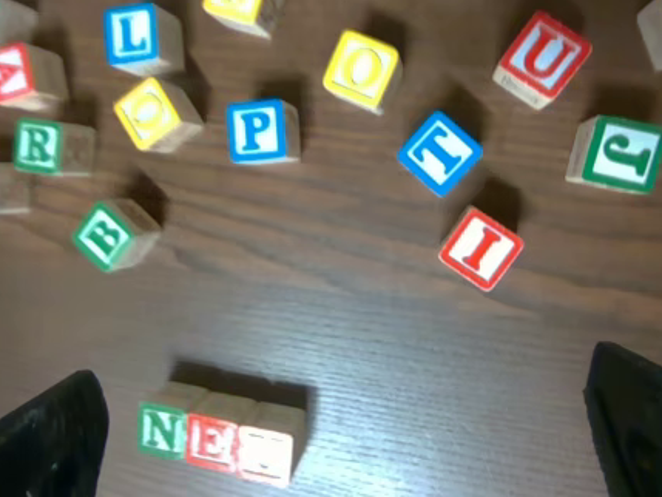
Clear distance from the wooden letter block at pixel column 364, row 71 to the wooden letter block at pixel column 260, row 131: 20 mm
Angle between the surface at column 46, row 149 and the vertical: 89°
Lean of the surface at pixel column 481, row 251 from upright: 90°
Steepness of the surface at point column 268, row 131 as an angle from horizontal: 1°
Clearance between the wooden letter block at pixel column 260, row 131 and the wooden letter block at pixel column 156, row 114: 25 mm
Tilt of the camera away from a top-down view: 14°
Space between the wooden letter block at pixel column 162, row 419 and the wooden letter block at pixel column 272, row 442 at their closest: 31 mm
